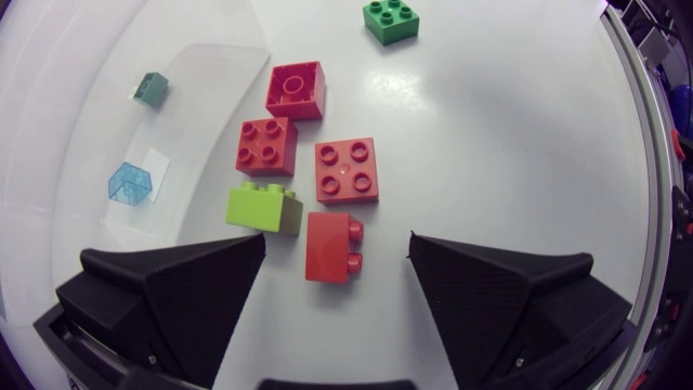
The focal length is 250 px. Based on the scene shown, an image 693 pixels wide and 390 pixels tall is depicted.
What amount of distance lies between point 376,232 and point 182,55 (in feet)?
0.87

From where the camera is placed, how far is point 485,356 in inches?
1.63

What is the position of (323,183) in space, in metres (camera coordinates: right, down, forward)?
(-0.007, 0.004, 0.124)

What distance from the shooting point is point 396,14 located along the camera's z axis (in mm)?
147

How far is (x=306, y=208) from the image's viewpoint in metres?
0.14

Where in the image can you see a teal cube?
[153,89]

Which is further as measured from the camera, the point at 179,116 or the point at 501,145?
the point at 179,116

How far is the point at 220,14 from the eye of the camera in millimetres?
112

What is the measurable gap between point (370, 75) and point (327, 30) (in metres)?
0.06

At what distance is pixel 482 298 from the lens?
0.159 feet

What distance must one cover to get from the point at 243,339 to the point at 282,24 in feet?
0.84

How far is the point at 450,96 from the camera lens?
0.14m

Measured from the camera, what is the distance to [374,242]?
0.13m

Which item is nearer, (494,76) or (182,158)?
(494,76)

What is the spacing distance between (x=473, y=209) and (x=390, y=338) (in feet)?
0.29

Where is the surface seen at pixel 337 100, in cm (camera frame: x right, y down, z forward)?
(0.1, -5.1, 15.8)

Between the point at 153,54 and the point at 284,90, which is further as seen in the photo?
the point at 153,54

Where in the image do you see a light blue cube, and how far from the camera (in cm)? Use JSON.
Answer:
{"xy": [130, 181], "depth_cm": 15.1}

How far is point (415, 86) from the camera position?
151mm
